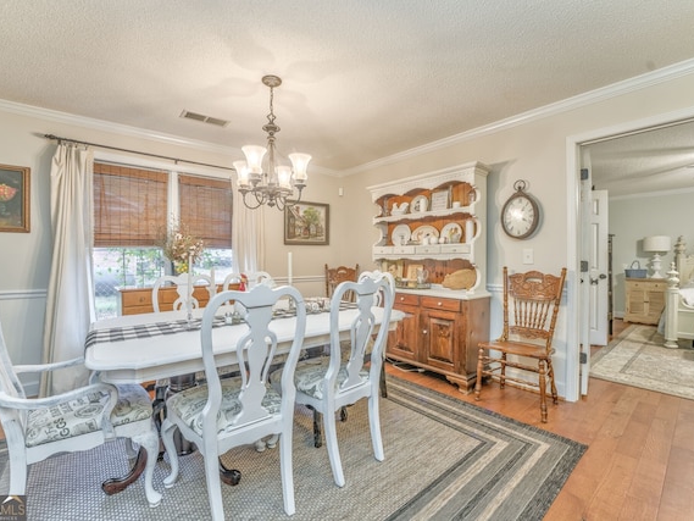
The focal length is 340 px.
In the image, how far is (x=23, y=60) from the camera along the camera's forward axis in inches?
86.7

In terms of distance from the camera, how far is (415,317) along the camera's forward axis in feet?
11.4

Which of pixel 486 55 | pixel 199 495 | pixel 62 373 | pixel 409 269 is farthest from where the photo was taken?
pixel 409 269

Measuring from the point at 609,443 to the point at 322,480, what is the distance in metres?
1.84

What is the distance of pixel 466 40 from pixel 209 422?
8.08 feet

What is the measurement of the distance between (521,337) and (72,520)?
330cm

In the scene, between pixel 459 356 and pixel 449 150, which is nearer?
pixel 459 356

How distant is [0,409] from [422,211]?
348cm

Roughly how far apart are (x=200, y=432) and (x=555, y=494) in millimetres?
1765

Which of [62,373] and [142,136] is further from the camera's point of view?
[142,136]

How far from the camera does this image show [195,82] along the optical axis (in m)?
2.50

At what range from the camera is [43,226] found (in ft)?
9.73

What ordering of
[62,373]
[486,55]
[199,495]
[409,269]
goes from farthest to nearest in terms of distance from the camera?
[409,269] → [62,373] → [486,55] → [199,495]

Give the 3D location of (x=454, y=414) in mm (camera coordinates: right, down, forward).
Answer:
(813, 1168, 2622)

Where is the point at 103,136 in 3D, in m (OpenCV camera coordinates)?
(-2.35, -1.20, 3.24)

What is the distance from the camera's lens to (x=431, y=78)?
250cm

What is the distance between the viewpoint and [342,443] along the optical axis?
2199 millimetres

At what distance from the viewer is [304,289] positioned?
4.66m

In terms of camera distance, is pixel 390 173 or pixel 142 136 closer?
pixel 142 136

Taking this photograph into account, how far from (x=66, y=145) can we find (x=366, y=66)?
2.72 meters

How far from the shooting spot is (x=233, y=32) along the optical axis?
1.95 meters

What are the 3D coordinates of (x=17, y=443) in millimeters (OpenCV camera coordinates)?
(-1312, 729, 1332)

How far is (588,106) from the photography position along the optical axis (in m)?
2.79
